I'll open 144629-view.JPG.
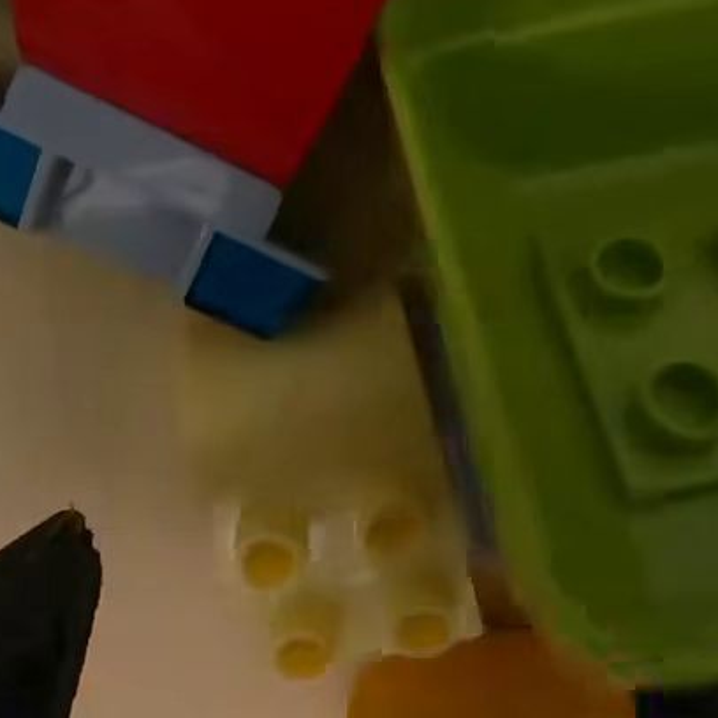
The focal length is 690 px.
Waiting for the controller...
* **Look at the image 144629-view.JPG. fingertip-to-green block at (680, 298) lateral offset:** 3.9 centimeters to the right
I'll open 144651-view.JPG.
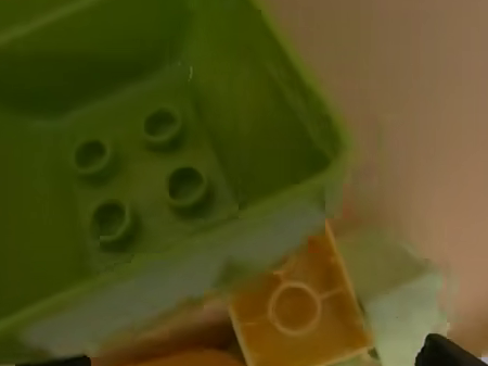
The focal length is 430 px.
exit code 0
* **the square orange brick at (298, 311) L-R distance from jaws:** 1.3 centimeters to the right
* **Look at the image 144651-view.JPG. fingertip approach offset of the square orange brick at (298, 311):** 1.6 centimeters
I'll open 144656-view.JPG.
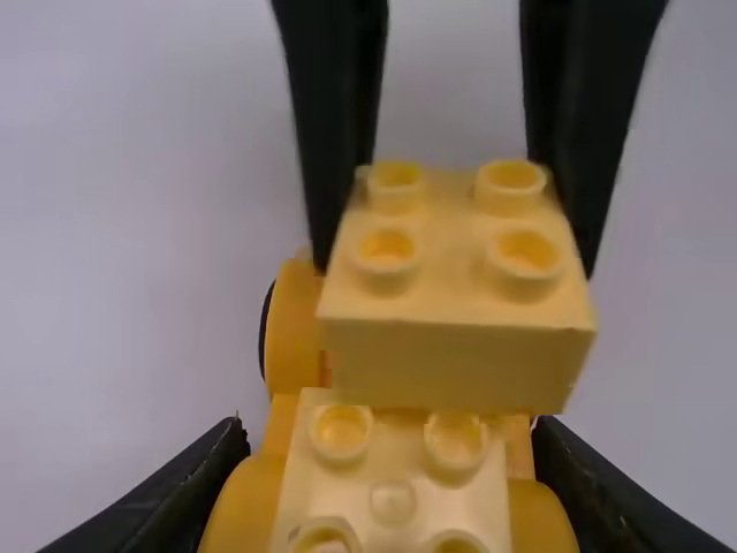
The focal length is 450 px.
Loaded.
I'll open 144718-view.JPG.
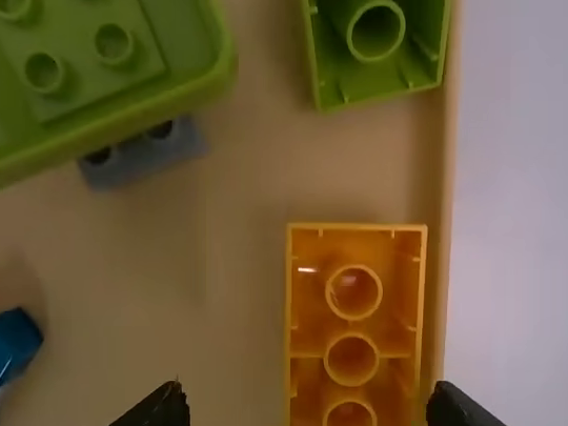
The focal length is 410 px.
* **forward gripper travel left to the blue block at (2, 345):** 1.4 centimeters
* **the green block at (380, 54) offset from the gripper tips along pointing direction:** 3.6 centimeters
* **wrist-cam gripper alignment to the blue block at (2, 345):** 7.7 centimeters to the left, 0.6 centimeters up
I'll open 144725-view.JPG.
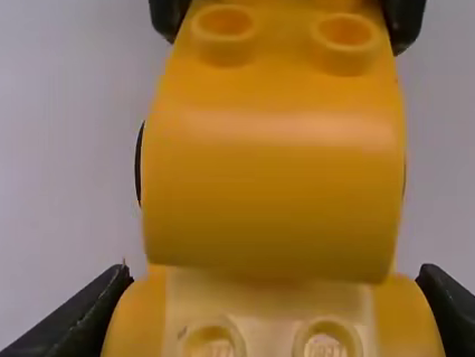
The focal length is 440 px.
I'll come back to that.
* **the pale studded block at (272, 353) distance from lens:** 6.0 centimeters
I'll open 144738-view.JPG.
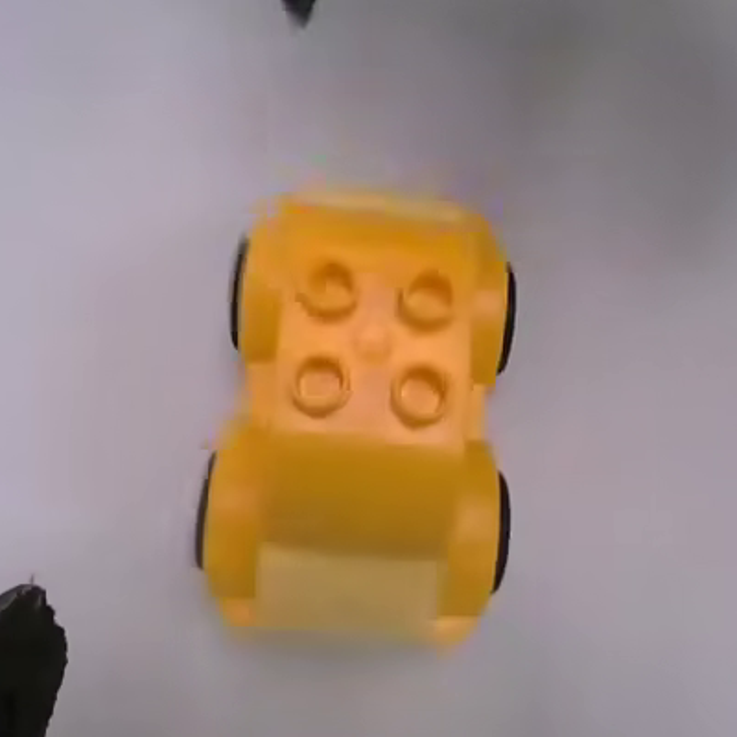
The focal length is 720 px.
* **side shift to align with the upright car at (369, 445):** 0.6 centimeters to the left
